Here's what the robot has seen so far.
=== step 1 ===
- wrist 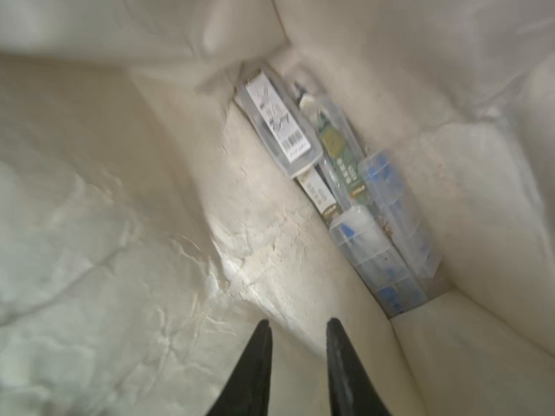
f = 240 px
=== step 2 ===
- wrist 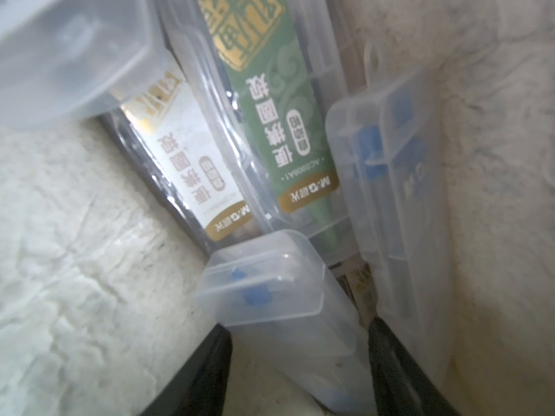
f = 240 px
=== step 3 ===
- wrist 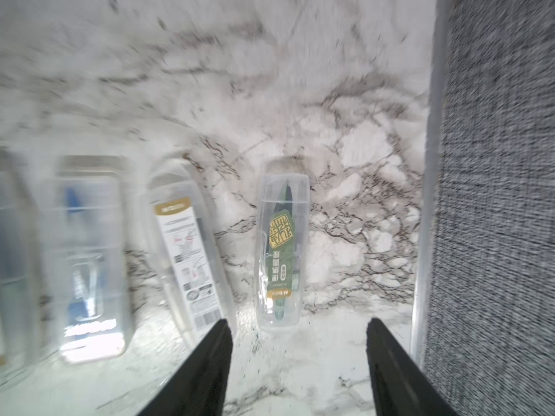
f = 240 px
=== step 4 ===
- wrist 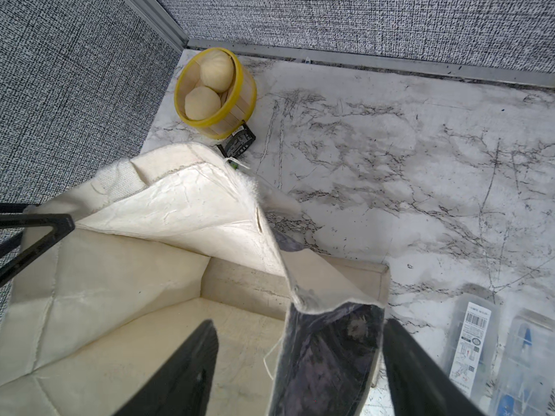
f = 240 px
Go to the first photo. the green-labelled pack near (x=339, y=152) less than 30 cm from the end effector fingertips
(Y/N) Y.
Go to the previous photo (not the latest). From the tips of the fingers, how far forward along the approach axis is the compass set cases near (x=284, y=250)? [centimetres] 11.4 cm.
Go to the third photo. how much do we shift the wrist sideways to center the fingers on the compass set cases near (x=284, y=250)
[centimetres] Left by 1.6 cm.
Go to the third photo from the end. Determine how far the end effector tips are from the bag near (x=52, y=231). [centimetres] 8.7 cm.
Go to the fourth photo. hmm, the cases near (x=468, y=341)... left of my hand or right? Right.
